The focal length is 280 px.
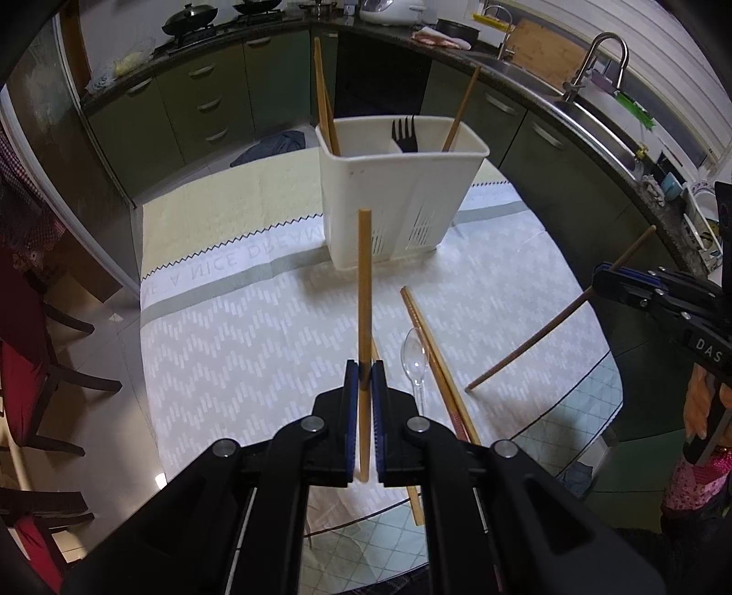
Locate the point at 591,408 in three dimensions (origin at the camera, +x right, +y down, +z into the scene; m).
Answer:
(0.310, 0.145, 0.267)

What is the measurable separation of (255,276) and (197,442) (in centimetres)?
19.7

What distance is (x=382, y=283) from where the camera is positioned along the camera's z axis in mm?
320

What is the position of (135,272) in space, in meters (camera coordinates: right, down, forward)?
(-1.057, -0.132, 0.985)

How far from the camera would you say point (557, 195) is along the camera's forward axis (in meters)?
0.68

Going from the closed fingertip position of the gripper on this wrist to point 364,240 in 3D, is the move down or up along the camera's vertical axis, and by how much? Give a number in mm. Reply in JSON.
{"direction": "up", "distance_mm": 59}

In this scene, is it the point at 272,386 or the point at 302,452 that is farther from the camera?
the point at 272,386

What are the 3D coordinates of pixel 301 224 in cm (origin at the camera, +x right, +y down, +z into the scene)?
(-8.0, -9.9, 34.8)

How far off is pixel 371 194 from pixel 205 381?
0.24 m

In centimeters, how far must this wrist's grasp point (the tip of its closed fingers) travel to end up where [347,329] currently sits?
16.3

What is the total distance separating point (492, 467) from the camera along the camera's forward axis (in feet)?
0.20

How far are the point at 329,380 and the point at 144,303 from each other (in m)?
0.26

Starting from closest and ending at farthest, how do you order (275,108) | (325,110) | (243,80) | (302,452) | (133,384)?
(302,452), (325,110), (133,384), (243,80), (275,108)

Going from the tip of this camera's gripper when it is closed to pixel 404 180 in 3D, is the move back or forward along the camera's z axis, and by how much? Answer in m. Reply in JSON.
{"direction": "forward", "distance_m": 0.082}

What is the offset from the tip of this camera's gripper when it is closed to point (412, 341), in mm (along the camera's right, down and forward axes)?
(52, 8, 161)

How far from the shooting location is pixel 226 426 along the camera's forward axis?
9.27 inches

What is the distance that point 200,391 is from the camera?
247 mm

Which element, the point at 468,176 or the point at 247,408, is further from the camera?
the point at 247,408

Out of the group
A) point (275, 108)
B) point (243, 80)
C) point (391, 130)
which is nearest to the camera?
point (391, 130)

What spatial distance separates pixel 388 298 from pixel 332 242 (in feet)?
0.29

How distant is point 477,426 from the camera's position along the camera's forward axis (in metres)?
0.26

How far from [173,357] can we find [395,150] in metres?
0.32

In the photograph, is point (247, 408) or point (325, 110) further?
point (247, 408)

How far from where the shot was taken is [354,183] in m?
0.20

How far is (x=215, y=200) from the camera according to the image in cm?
36.0

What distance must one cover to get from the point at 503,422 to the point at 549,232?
796 millimetres

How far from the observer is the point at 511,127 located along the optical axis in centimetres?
67.6
